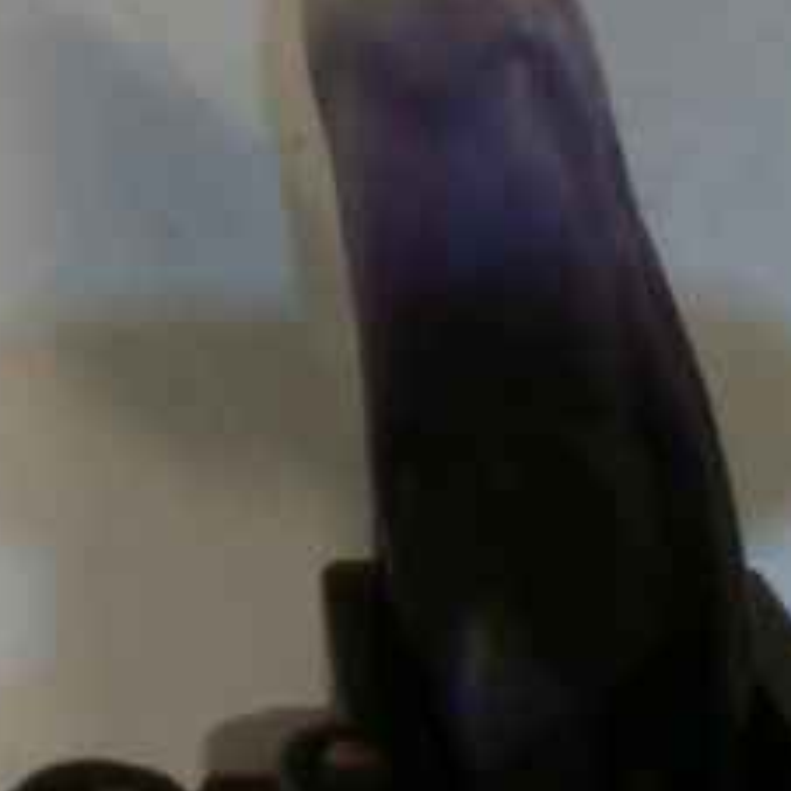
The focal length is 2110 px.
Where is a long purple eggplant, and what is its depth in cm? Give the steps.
Position in the image: (561, 547)
Edge pixels: (358, 326), (660, 262)
Apparent span = sqrt((660 - 358)^2 + (326 - 262)^2) = 309 px
Actual span: about 2.3 cm
Distance = focal length * actual span / apparent span = 2110 * 2.3 / 309 = 15.7 cm
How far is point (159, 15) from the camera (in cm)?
24.4
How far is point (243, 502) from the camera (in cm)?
23.6
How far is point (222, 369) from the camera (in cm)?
23.8
